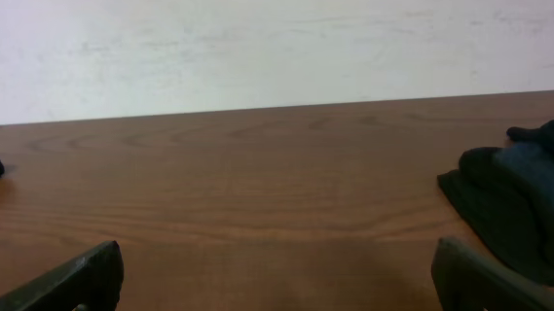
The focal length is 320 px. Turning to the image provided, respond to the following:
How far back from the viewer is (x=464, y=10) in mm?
485

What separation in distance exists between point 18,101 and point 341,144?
65.8 centimetres

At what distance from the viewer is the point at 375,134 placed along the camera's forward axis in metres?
0.474

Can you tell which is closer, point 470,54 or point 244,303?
point 244,303

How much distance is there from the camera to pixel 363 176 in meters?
0.394

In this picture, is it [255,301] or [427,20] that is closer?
[255,301]

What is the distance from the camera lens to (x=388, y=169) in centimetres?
40.0

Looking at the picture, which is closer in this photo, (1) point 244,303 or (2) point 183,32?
(1) point 244,303

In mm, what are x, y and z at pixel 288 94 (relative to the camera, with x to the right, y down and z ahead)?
(22, -112, 580)

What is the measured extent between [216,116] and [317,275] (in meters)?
0.390

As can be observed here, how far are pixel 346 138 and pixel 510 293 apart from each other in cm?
41.6

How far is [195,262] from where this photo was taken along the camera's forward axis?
1.009ft

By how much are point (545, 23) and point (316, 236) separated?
0.503 m

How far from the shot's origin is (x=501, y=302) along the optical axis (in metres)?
0.066

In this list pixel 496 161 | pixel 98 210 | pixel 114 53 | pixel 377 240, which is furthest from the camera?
pixel 114 53

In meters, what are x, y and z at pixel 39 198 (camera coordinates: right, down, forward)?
(-0.325, 0.059, 0.426)

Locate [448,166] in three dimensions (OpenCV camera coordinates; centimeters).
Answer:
(21.4, 1.4, 39.4)

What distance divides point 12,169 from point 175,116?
27.5cm

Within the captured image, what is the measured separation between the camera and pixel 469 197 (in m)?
0.334

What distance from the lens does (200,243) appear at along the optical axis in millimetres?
329

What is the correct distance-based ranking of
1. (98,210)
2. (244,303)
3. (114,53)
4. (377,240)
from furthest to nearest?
(114,53) → (98,210) → (377,240) → (244,303)

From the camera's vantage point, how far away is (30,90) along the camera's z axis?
0.622 metres

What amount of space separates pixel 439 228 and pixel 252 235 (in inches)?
7.37
